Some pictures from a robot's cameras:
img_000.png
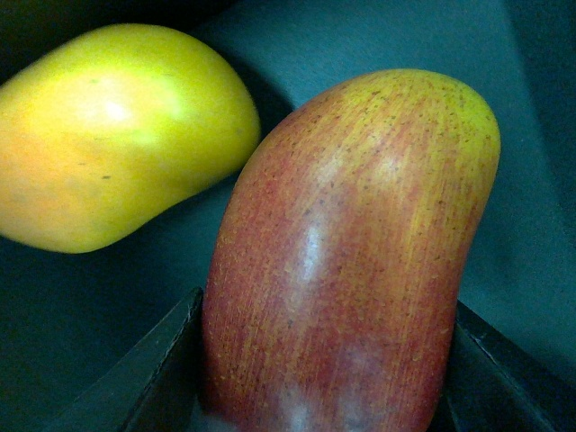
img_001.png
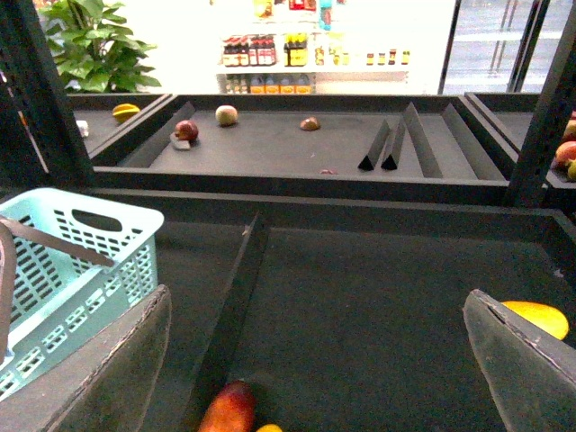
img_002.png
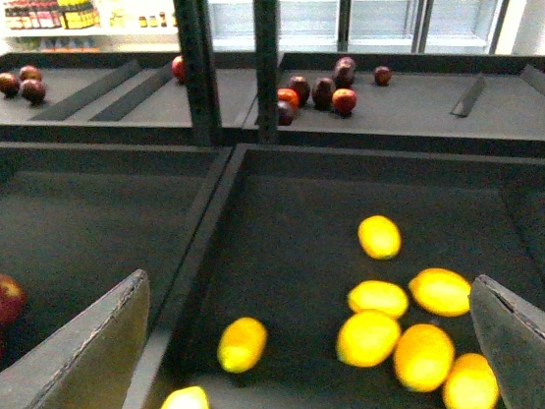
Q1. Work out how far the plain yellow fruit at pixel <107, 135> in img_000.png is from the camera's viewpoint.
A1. 8.7 centimetres

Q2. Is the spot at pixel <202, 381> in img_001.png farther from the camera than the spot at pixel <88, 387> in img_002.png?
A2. Yes

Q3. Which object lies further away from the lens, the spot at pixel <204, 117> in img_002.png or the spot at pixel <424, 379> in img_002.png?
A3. The spot at pixel <204, 117> in img_002.png

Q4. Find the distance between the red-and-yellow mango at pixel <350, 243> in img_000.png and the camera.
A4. 6.6 centimetres

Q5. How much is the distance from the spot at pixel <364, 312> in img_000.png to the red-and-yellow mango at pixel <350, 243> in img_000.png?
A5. 1.3 centimetres

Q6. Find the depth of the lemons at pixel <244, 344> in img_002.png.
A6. 51.7 centimetres

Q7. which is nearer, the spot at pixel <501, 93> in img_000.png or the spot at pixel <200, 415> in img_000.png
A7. The spot at pixel <200, 415> in img_000.png

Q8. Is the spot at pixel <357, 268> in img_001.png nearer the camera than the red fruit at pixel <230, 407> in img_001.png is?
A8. No

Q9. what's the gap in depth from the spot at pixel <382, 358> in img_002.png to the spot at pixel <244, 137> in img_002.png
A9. 45.5 centimetres

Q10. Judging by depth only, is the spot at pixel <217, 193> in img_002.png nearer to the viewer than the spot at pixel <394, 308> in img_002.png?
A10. No

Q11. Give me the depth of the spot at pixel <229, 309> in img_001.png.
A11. 57.9 centimetres

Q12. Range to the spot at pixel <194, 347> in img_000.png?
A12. 8.4 centimetres

